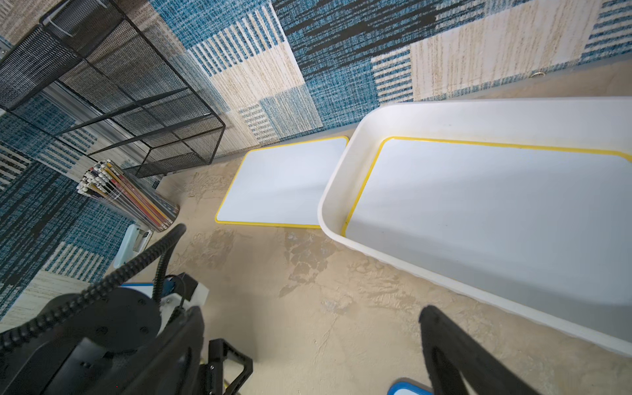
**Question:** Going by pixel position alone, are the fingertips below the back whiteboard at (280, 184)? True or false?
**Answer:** True

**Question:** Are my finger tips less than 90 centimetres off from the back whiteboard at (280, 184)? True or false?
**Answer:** True

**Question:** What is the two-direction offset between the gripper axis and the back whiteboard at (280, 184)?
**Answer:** Left: 7.6 centimetres, down: 11.5 centimetres

